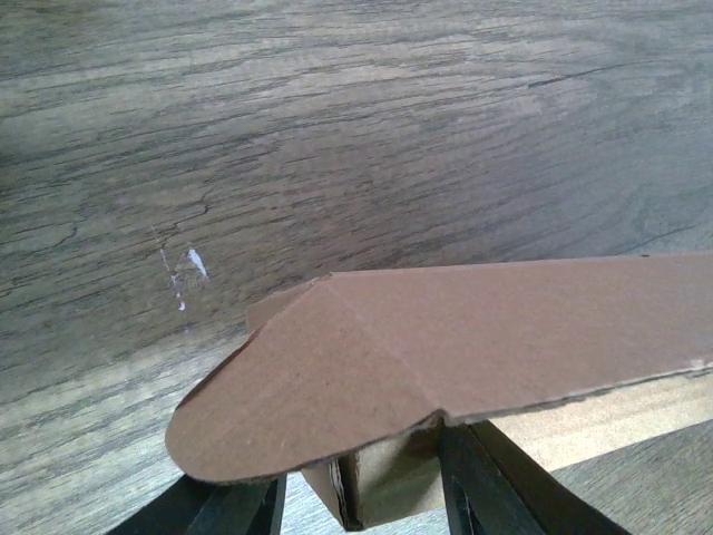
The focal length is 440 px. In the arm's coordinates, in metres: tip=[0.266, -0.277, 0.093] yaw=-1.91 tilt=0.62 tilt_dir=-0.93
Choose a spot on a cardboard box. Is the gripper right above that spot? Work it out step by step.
Cardboard box: pixel (360, 361)
Where the gripper would land: (363, 430)
Error right in the picture ≈ -0.010 m
Error up in the picture ≈ 0.019 m
Picture right, in the arm's axes = (cos(yaw), sin(yaw)) = (cos(-1.91), sin(-1.91)) = (-0.333, -0.943)
Picture up, in the arm's axes = (-sin(yaw), cos(yaw)) = (0.943, -0.333)
Move = error right × picture right + error up × picture up = -0.010 × (-0.333, -0.943) + 0.019 × (0.943, -0.333) = (0.021, 0.003) m
New position = tip + move = (0.266, -0.277) + (0.021, 0.003) = (0.287, -0.274) m
Distance to move = √(0.021² + 0.003²) = 0.021 m
Lined up (within 0.02 m)? 0.021 ≥ 0.02, so no
